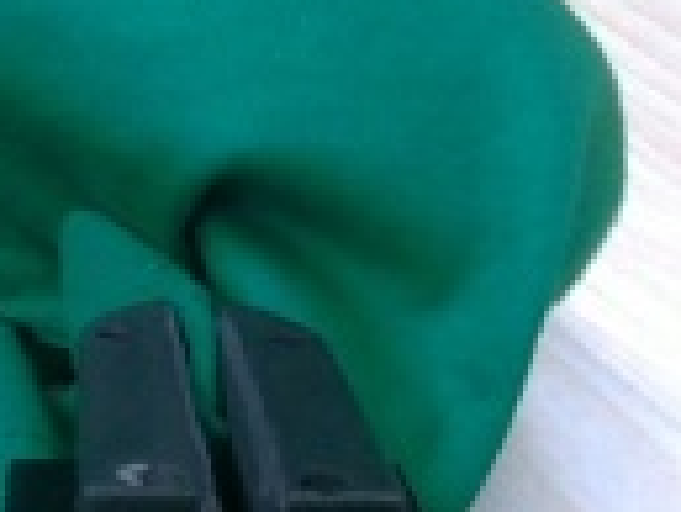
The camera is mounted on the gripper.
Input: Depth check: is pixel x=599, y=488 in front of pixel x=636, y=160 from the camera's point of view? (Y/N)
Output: Y
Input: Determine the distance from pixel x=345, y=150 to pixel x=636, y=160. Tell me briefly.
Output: 12.9 cm or so.
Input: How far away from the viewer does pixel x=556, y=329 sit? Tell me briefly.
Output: Approximately 20.2 cm.
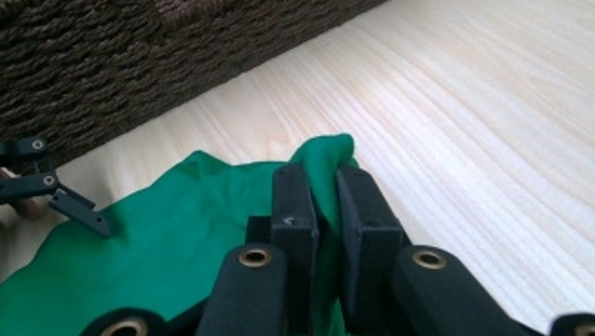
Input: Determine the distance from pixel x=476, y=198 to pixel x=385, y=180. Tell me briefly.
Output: 5.1 cm or so.
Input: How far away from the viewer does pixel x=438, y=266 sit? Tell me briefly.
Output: Approximately 6.8 cm.
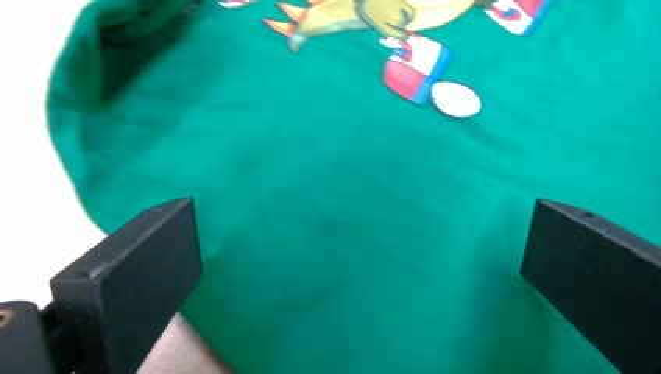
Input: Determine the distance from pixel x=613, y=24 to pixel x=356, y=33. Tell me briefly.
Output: 11.6 cm or so.
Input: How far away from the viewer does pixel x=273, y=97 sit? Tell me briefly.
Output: Approximately 11.1 cm.
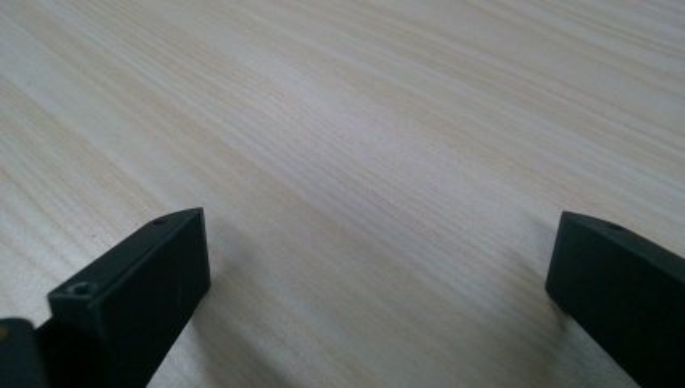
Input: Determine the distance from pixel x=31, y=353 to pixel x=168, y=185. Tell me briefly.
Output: 7.2 cm or so.
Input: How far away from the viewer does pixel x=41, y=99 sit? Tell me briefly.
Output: Approximately 12.7 cm.
